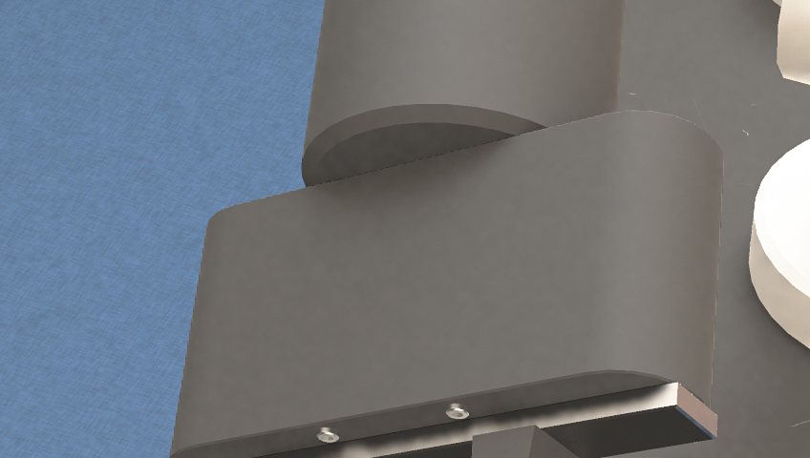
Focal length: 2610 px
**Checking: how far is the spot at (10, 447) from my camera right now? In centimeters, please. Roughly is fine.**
231cm

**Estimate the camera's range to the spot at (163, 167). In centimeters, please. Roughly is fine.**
259cm

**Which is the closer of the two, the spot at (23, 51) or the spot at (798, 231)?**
The spot at (798, 231)

